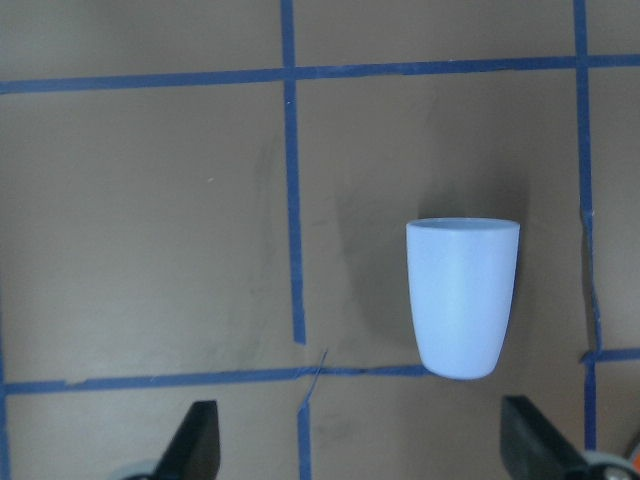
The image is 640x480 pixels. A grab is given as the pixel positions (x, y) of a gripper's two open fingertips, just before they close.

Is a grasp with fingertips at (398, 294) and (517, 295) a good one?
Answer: Yes

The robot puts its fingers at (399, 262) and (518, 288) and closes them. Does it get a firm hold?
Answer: Yes

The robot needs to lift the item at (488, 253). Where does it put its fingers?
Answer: [[396, 300], [519, 300]]

